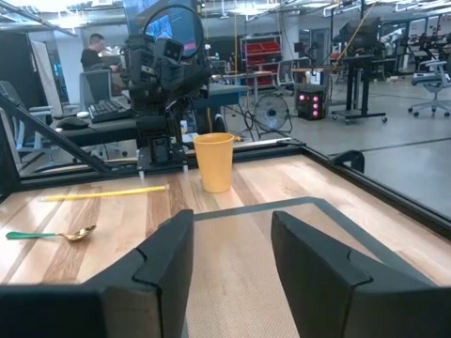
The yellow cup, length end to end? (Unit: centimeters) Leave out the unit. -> 11.7
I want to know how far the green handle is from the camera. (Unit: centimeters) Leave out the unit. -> 49.9
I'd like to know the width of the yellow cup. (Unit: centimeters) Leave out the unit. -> 6.3
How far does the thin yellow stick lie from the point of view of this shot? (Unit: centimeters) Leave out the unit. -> 65.7
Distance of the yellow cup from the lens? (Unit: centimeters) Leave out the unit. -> 58.0
